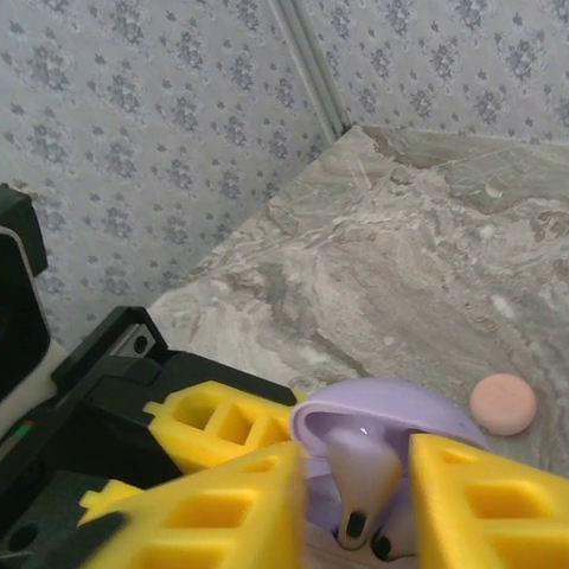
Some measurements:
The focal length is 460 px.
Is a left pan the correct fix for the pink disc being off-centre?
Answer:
no
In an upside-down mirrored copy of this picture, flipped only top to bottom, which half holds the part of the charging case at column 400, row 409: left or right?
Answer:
right
